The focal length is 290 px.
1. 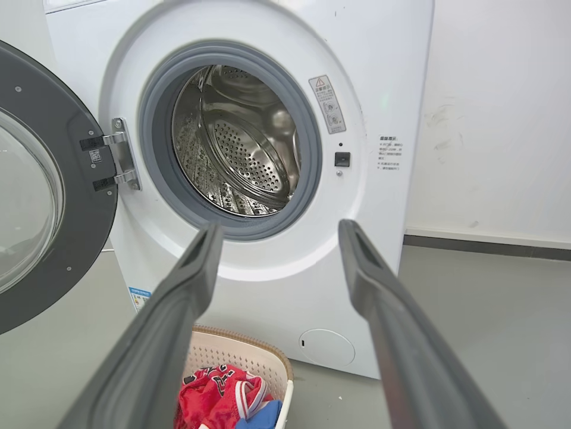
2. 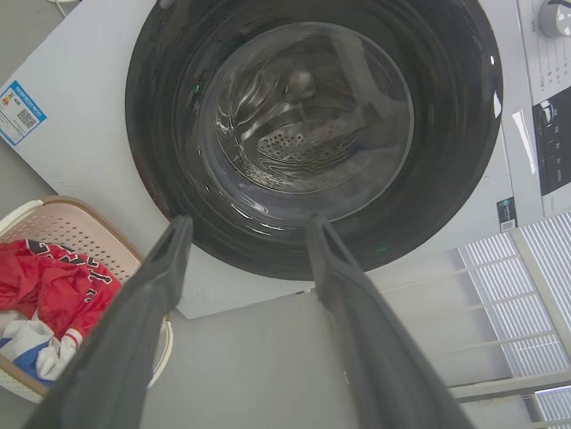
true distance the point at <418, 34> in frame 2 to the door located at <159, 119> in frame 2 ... 340 mm
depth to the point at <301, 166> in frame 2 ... 502 mm
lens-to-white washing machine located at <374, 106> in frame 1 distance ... 385 mm
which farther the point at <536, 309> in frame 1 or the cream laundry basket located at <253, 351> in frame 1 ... the point at <536, 309> in frame 1
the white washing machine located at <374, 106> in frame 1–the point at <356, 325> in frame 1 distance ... 393 mm
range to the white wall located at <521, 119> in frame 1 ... 843 mm
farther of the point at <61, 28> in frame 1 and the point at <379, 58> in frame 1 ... the point at <61, 28> in frame 1
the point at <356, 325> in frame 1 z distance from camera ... 562 mm
